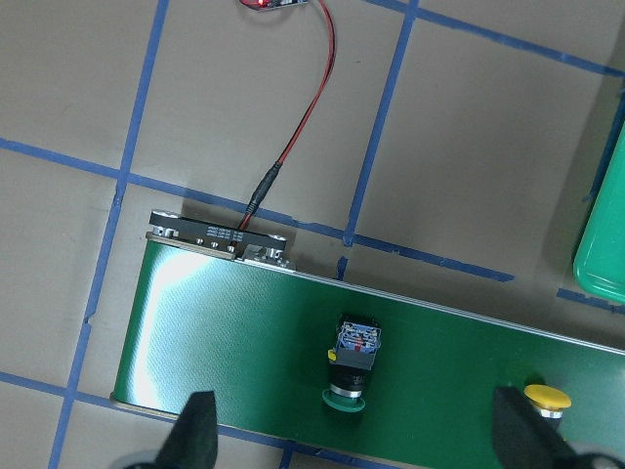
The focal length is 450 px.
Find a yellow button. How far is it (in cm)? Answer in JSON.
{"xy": [548, 398], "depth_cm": 41.2}
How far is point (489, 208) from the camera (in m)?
0.480
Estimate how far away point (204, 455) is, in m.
0.130
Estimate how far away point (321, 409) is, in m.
0.416
